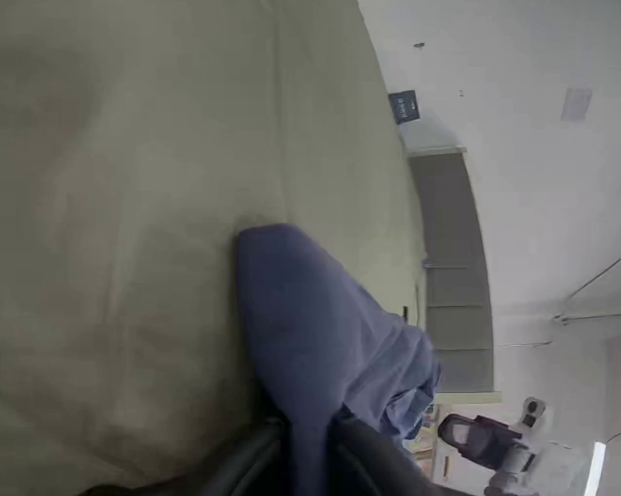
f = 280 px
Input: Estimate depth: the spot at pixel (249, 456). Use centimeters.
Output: Depth: 6.2 centimeters.
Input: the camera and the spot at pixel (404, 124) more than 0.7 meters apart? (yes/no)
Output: Yes.
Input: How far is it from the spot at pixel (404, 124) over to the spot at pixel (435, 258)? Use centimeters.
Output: Looks like 68.8 centimeters.
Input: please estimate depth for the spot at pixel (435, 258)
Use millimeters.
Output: 1045 millimeters.
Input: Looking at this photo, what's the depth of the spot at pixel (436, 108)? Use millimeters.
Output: Depth: 1119 millimeters.
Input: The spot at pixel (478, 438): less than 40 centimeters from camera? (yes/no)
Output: Yes.
